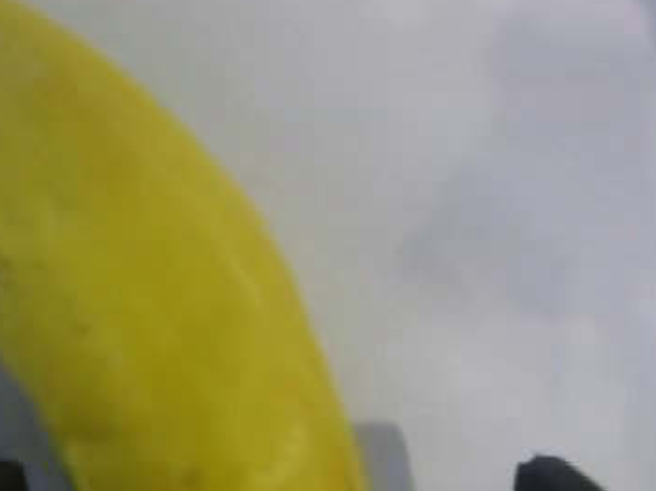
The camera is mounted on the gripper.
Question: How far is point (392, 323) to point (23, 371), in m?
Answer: approx. 0.063 metres

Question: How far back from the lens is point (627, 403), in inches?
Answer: approx. 5.9 inches

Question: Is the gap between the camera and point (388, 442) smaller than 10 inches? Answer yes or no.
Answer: yes

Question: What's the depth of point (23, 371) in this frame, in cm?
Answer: approx. 9.6 centimetres

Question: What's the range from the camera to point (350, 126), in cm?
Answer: approx. 14.2 centimetres

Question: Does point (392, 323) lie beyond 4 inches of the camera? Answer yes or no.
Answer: yes

